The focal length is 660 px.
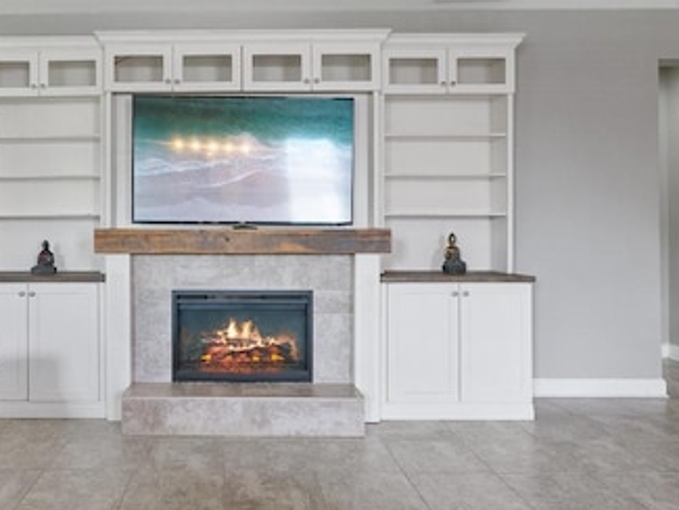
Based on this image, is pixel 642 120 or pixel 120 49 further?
pixel 642 120

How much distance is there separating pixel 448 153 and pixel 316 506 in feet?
9.49

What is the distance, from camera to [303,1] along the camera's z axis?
4.44 metres

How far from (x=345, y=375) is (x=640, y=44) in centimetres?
318

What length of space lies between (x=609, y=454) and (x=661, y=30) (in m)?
3.08

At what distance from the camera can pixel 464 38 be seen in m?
4.58

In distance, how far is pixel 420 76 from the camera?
486 centimetres

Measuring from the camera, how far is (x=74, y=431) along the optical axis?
148 inches

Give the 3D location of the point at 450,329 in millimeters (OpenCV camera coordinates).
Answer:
(673, 467, 4414)

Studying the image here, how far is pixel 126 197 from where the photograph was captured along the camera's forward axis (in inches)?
175

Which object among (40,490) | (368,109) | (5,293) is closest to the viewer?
(40,490)

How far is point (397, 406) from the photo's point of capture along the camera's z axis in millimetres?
4373

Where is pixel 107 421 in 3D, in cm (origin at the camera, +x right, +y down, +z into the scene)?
(-147, 105, 400)

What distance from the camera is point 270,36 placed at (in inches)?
171

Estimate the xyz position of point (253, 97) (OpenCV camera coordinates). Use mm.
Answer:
(-595, -1080, 4414)

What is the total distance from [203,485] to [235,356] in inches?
52.4

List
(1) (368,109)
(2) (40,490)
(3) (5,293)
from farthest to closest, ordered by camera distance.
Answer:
(1) (368,109)
(3) (5,293)
(2) (40,490)

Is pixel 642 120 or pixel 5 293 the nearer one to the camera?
pixel 5 293

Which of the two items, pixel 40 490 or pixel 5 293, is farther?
pixel 5 293

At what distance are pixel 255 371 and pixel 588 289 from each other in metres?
2.49

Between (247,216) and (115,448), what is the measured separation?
173cm

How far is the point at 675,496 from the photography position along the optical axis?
10.7ft

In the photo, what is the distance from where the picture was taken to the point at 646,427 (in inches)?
173
